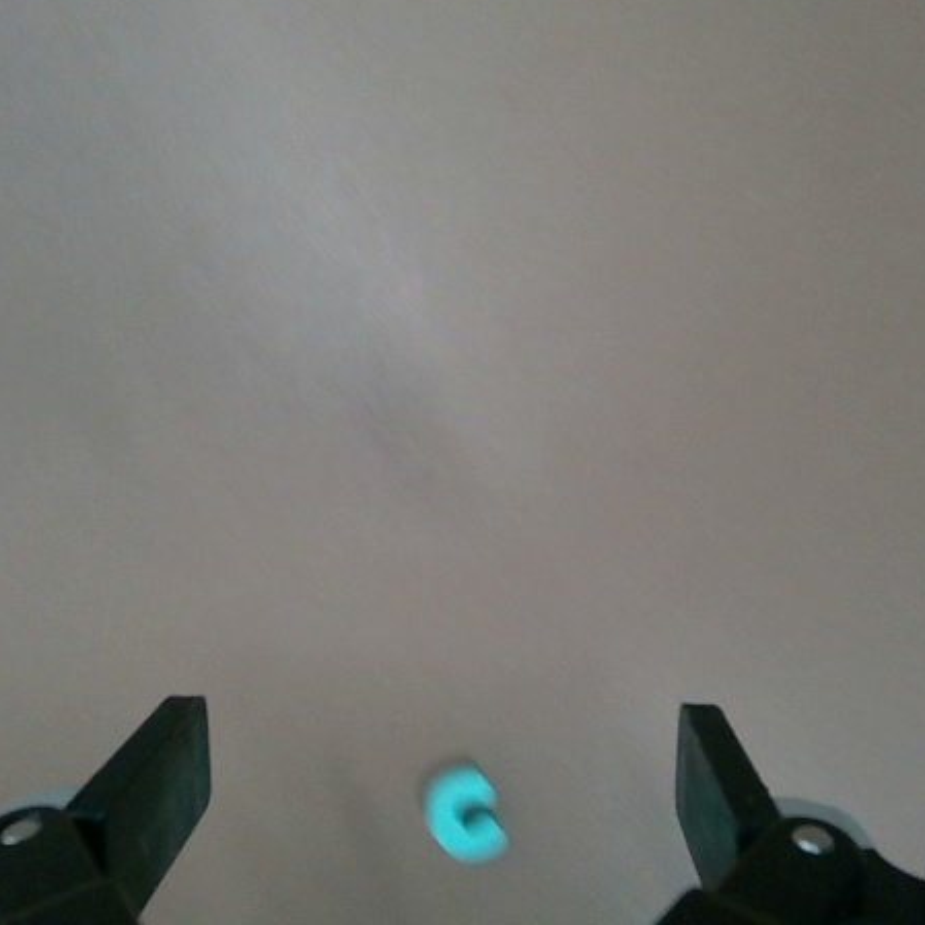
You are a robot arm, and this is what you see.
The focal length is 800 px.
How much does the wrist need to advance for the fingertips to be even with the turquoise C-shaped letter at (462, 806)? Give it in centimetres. I'd say 9.1 centimetres.
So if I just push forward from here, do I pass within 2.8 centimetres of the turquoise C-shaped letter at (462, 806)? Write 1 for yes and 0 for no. 0
